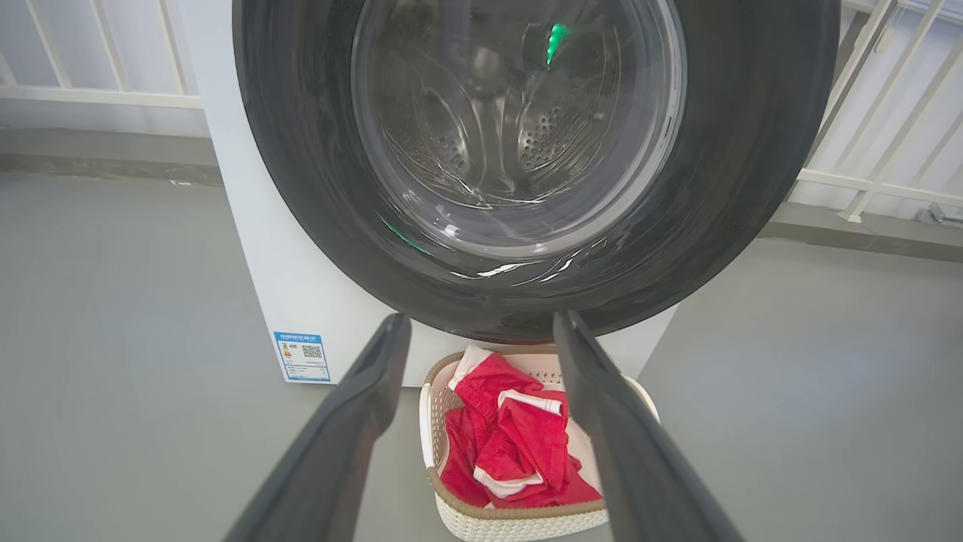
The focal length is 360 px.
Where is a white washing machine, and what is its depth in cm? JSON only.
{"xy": [573, 190], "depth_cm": 45.0}
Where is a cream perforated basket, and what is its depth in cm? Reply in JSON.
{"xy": [476, 524], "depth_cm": 41.8}
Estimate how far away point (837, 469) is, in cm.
64.5
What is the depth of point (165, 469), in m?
0.451
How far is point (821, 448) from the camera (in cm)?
67.9
